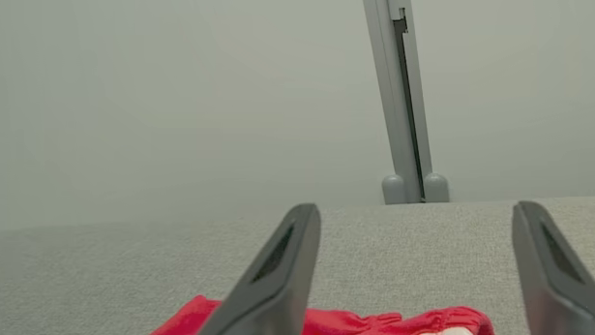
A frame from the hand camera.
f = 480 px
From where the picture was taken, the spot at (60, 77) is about 89.2 centimetres away.
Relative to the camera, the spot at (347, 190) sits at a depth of 80.3 centimetres.
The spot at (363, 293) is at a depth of 31.2 centimetres.
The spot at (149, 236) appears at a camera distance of 49.8 centimetres.
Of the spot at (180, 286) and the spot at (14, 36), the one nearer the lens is the spot at (180, 286).
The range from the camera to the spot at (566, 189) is 66.0 centimetres.
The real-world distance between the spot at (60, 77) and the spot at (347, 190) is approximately 51.0 centimetres.
